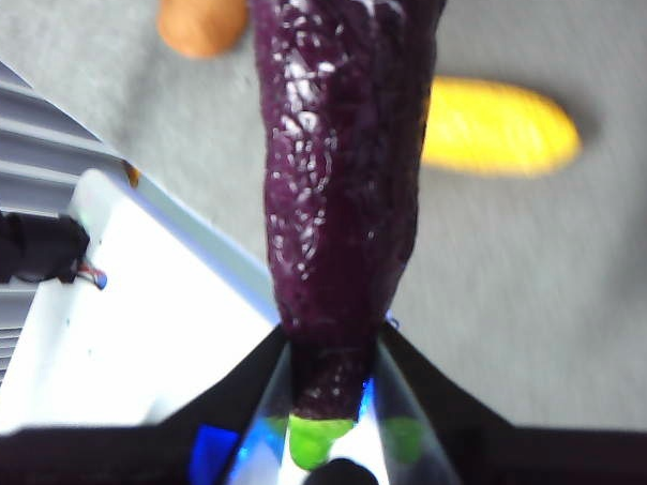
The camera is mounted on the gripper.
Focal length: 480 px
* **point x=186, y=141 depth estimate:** 42.9 cm
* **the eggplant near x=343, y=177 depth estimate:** 9.3 cm
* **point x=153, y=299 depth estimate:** 44.1 cm
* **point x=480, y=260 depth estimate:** 27.2 cm
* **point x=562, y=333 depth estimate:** 24.5 cm
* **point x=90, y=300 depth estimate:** 49.6 cm
